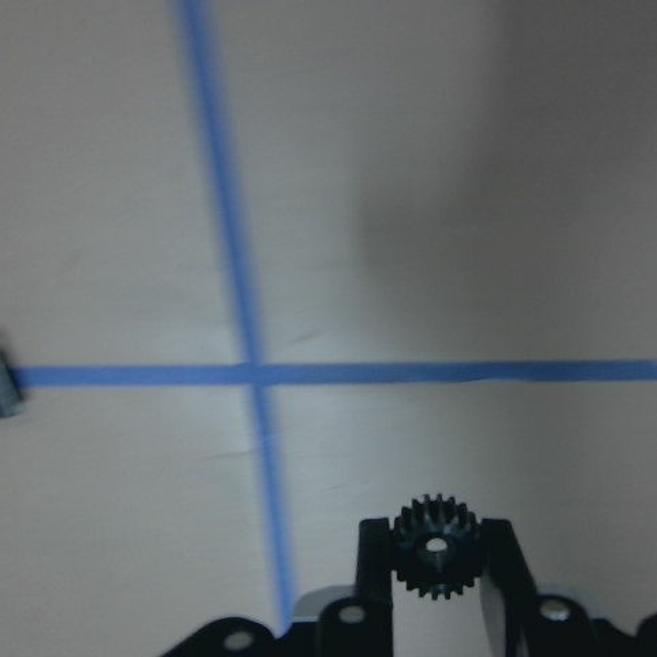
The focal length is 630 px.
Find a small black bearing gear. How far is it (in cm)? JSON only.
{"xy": [434, 534], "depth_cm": 14.9}
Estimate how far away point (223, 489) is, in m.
0.292
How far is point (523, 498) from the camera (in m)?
0.294
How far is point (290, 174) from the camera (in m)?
0.240
